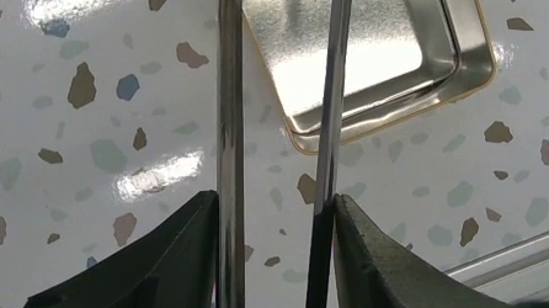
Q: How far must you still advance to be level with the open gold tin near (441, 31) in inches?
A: 6.0
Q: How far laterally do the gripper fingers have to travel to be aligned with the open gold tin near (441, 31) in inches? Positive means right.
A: 3.7
